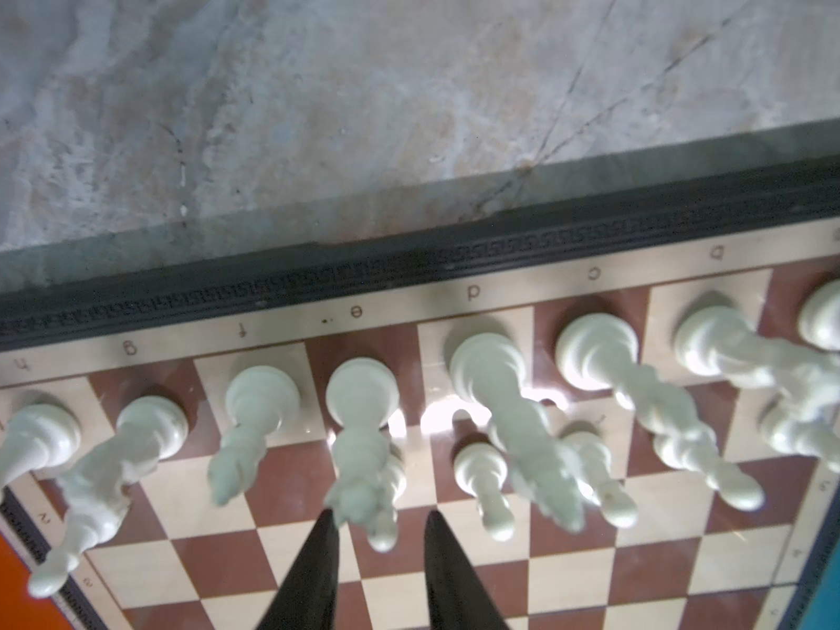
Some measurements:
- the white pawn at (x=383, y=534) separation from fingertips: 0.004 meters
